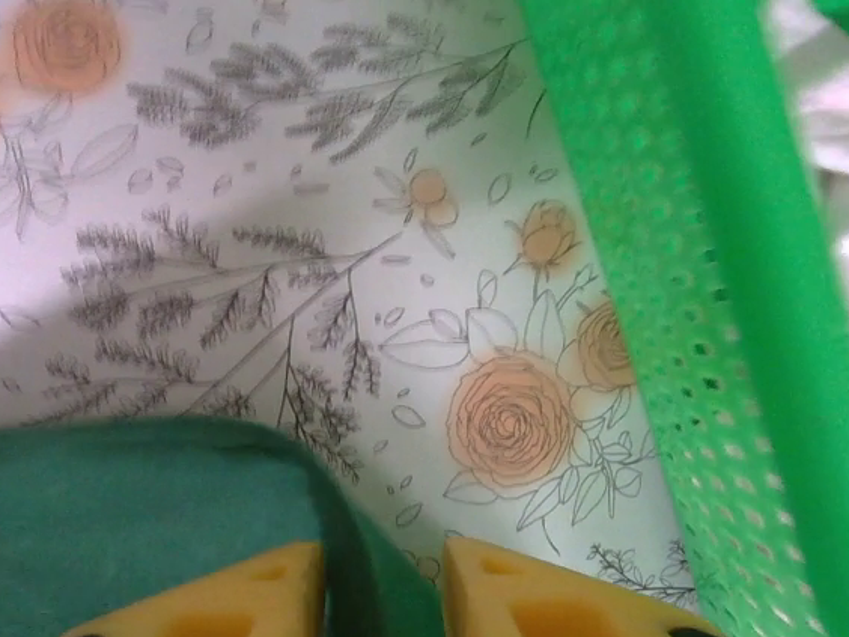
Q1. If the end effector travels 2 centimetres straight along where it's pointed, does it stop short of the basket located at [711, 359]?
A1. yes

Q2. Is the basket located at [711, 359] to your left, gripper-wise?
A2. no

